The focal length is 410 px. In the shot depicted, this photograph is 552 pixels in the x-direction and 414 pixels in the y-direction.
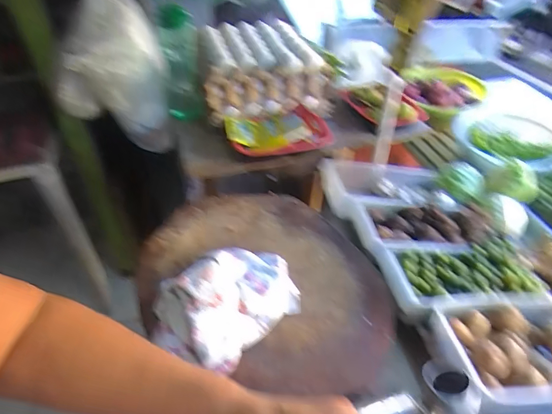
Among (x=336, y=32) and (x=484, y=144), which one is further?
(x=336, y=32)

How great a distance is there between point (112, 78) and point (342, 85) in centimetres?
54.9

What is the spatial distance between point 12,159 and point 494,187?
1182 mm

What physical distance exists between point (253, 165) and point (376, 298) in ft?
1.27

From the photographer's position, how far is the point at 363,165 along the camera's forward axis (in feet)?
3.09

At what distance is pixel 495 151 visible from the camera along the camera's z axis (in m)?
1.03

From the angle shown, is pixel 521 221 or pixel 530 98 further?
pixel 530 98

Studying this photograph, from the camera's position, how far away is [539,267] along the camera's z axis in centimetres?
77.7

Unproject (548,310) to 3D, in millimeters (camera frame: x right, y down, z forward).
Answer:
(467, 177, 694)

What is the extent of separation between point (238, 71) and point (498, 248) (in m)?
0.65

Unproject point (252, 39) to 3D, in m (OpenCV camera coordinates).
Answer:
(-0.059, -0.425, 1.033)

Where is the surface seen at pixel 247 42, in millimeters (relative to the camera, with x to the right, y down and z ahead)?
(-72, -417, 1031)

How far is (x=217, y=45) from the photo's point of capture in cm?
100.6

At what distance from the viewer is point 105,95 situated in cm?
95.4

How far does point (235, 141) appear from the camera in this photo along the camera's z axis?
88.9 cm

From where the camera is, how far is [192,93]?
0.96m

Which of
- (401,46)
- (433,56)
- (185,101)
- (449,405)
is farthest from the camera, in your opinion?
(433,56)

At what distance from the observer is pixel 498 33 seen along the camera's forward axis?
1399mm

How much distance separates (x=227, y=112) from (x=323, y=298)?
1.625 ft

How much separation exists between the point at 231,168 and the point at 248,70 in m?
0.23

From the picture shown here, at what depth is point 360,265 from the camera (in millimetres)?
729

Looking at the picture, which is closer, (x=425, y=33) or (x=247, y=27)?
(x=247, y=27)

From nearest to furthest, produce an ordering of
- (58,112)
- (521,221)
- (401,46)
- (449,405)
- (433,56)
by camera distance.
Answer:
1. (449,405)
2. (401,46)
3. (521,221)
4. (58,112)
5. (433,56)
